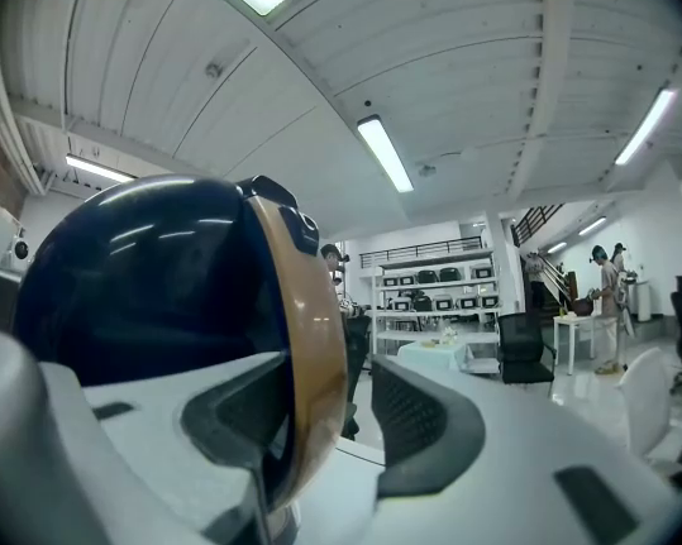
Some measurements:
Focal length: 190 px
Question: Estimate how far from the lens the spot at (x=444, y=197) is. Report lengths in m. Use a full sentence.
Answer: The distance from the camera to the spot at (x=444, y=197) is 2.790 metres.

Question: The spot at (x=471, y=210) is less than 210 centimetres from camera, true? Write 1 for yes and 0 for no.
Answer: 0

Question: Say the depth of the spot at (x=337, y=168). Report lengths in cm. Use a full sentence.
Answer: From the lens, the spot at (x=337, y=168) is about 214.7 centimetres away.

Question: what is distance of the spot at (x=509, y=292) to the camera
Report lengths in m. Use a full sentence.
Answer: Along the camera's viewing axis, the spot at (x=509, y=292) is 2.271 metres out.

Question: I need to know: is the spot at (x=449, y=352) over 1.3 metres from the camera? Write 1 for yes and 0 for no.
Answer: 1

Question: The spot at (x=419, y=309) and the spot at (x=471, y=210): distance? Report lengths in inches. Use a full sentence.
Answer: The distance from the spot at (x=419, y=309) to the spot at (x=471, y=210) is 73.9 inches.

